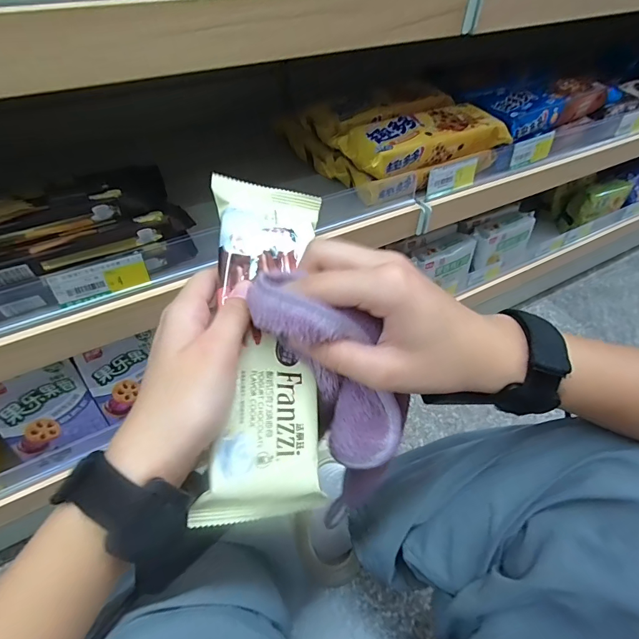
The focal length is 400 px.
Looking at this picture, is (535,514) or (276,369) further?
(535,514)

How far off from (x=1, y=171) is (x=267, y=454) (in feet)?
1.52

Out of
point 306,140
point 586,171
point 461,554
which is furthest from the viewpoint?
point 586,171

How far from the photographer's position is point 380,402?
0.25 meters

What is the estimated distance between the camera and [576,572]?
0.24 m

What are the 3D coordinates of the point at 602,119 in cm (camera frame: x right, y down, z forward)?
(44.1, -31.1, 62.7)

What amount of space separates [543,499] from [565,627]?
73mm

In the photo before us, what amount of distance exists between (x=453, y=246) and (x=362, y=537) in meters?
0.47

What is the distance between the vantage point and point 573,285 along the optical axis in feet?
3.36

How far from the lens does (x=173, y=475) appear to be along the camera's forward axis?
0.20 meters

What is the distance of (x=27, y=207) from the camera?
347mm

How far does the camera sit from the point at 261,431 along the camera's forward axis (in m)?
0.23

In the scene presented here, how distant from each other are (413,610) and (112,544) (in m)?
0.51

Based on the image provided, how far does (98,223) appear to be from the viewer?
1.206 ft

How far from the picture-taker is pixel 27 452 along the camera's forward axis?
474mm

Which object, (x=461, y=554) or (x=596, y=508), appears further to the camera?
(x=461, y=554)

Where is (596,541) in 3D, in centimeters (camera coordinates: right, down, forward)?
(16.5, 13.2, 24.0)

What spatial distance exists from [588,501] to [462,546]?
12.2cm

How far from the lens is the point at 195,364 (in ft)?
0.67

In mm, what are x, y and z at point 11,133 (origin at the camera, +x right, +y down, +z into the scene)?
(-344, -208, 450)

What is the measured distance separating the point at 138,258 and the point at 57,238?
70mm

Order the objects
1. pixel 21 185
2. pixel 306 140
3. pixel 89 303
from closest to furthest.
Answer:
pixel 89 303
pixel 21 185
pixel 306 140

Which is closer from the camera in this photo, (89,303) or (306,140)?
(89,303)
